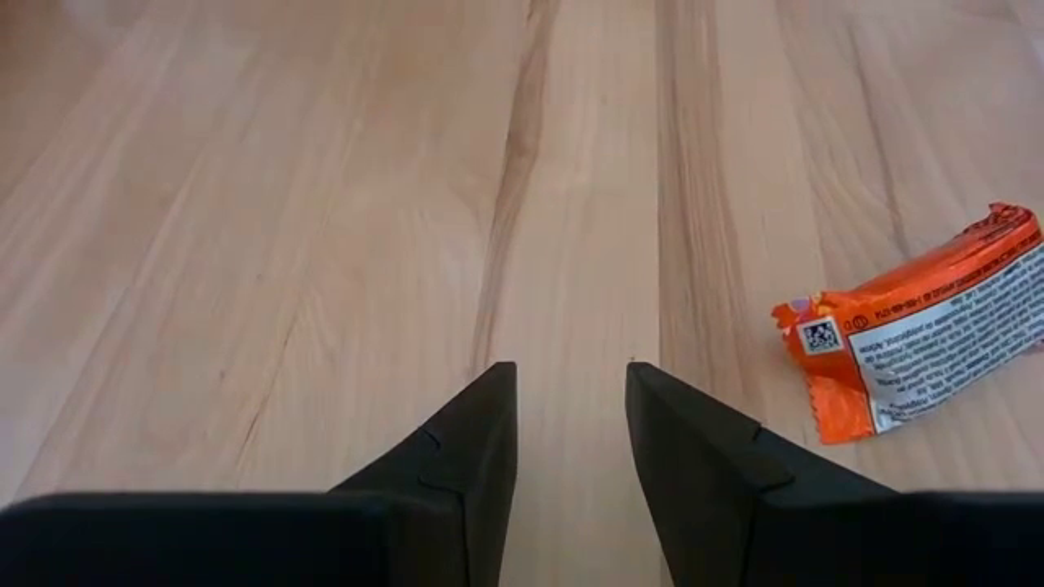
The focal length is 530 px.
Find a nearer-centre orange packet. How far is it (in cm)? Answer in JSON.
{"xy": [893, 341], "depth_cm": 12.5}
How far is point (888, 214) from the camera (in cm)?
15.9
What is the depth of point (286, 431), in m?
0.123
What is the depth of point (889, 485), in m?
0.121
